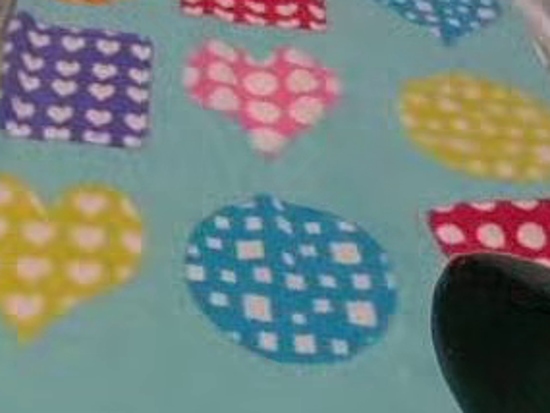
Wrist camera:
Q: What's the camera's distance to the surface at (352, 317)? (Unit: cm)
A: 46.9 centimeters
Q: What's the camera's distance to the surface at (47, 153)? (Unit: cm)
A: 51.3 centimeters
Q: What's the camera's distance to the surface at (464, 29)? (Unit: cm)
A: 74.4 centimeters
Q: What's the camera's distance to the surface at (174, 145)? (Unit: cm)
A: 54.8 centimeters
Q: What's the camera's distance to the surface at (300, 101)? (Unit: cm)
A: 61.5 centimeters
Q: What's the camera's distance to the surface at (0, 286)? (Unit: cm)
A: 42.6 centimeters
